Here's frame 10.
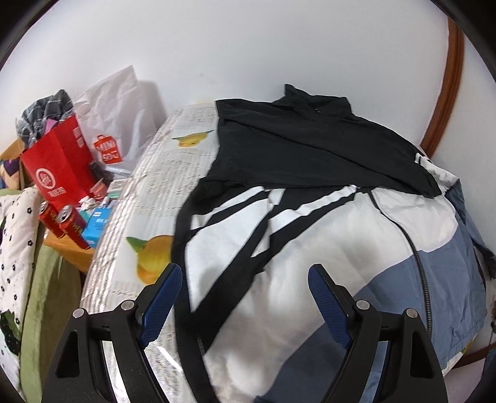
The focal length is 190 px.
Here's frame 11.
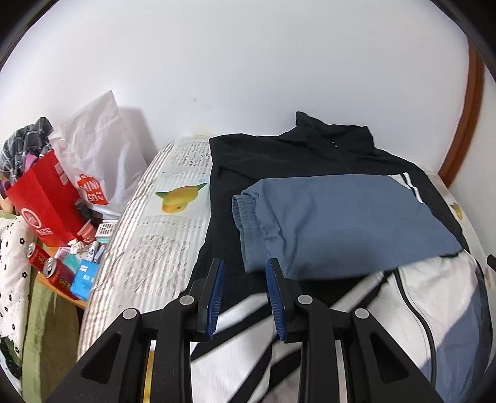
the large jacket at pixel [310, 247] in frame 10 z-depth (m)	0.200
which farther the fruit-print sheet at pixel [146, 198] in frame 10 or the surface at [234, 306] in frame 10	fruit-print sheet at pixel [146, 198] in frame 10
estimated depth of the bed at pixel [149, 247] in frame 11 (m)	0.221
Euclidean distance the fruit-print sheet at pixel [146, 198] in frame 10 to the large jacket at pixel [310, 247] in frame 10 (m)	0.226
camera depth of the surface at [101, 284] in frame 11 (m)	0.180
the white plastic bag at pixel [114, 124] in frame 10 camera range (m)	0.370
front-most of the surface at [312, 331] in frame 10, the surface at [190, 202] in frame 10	surface at [312, 331] in frame 10
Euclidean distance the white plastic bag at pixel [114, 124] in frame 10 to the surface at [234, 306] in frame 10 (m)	0.514
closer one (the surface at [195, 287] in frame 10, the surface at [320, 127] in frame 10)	surface at [195, 287] in frame 10
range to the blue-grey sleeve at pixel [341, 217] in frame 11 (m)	0.245
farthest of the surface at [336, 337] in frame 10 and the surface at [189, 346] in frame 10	surface at [189, 346] in frame 10
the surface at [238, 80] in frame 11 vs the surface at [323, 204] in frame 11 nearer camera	surface at [323, 204] in frame 11
